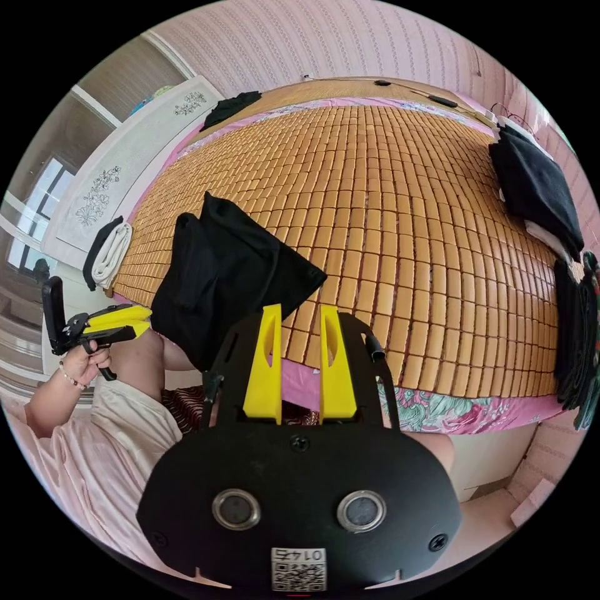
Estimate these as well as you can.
How much farther from the camera is pixel (352, 156) than pixel (295, 312)?
Compared with pixel (295, 312), pixel (352, 156) is farther from the lens by 43 mm.
How much farther from the camera is pixel (167, 405) than pixel (427, 337)?
Compared with pixel (427, 337), pixel (167, 405) is farther from the lens by 92 mm.
how far away is pixel (234, 209) from the camera in this shot
The z-distance from the camera to pixel (234, 209) is 282 mm.
Compute the depth of pixel (418, 226) in camera coordinates.
Pixel (418, 226) is at a depth of 183 mm.
From the viewpoint of this shot, is pixel (420, 408) under 60 mm away? Yes or no?
No.
I need the actual distance from pixel (295, 312) to pixel (234, 209), not the on-screen one.
The 3D distance between pixel (295, 312) and pixel (234, 209) comes to 231 mm.
